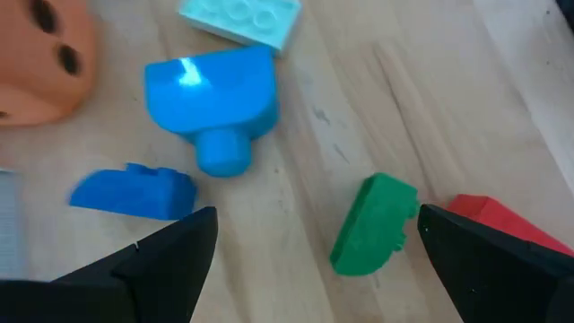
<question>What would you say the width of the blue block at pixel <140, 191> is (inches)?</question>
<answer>About 0.9 inches.</answer>
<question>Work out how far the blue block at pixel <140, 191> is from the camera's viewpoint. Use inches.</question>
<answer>Roughly 5.1 inches from the viewpoint.</answer>
